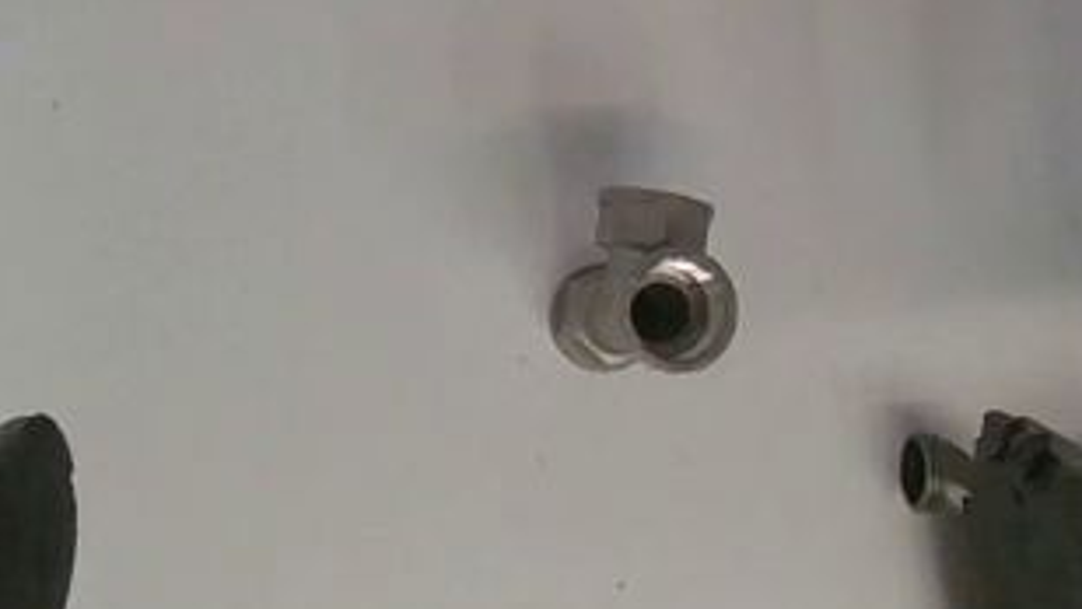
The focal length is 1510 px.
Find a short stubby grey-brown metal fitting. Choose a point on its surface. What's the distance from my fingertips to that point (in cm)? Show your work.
Where the fingertips would meet: pixel (521, 451), depth ≈ 14.9 cm
Short stubby grey-brown metal fitting: pixel (646, 302), depth ≈ 32.0 cm
Ahead = object depth - fingertip depth = 32.0 - 14.9 = 17.1 cm
Right of the fingertips ≈ 2.5 cm
Down from the fingertips ≈ -1.1 cm
Total distance = √(ahead² + right² + down²) = √(17.1² + 2.5² + (-1.1)²) = 17.3 cm
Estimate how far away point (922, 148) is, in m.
0.384
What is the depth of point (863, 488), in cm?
37.4
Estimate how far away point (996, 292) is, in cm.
38.7
